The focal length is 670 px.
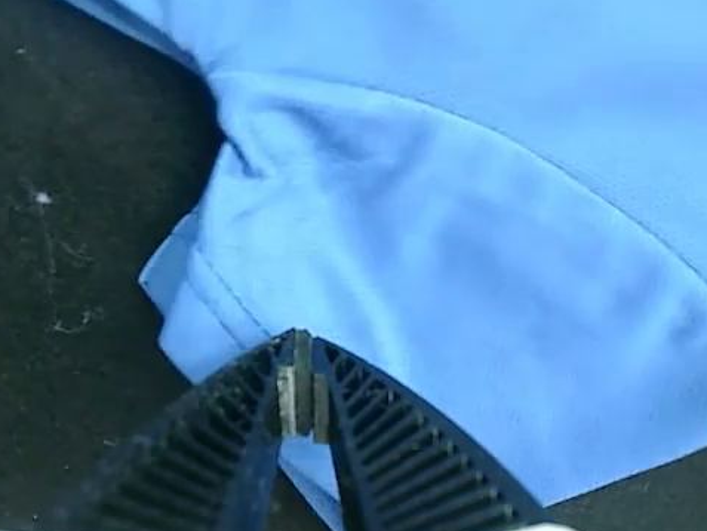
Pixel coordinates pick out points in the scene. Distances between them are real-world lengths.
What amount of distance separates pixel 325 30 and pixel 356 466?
9.2cm

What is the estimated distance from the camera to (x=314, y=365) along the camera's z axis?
12.3 cm

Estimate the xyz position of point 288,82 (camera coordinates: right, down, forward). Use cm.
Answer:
(-1.4, -3.9, 14.2)

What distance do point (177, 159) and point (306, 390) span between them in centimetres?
6.6

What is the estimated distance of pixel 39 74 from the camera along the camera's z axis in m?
0.149

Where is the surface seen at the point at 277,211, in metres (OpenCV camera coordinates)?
(-0.017, -0.012, 0.149)

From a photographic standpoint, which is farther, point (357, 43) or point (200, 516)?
point (357, 43)

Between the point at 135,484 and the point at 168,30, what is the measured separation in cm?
9.3

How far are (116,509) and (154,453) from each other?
0.010m

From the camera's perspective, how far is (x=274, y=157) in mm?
146

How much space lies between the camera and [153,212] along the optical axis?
0.523 feet

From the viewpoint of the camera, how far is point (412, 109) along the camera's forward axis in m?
0.143

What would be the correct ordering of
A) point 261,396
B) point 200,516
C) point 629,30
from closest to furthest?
point 200,516
point 261,396
point 629,30

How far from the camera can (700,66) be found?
5.85 inches

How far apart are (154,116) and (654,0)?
114mm

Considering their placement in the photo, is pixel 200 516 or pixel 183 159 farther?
pixel 183 159

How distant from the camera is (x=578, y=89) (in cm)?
14.6

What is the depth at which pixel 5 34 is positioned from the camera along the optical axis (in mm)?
147

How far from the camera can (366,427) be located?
0.342 feet

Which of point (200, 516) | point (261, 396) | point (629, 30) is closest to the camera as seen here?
point (200, 516)

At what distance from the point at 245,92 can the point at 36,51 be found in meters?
0.049

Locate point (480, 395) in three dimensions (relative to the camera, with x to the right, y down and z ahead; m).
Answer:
(0.031, 0.032, 0.165)

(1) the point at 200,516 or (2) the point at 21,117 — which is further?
(2) the point at 21,117
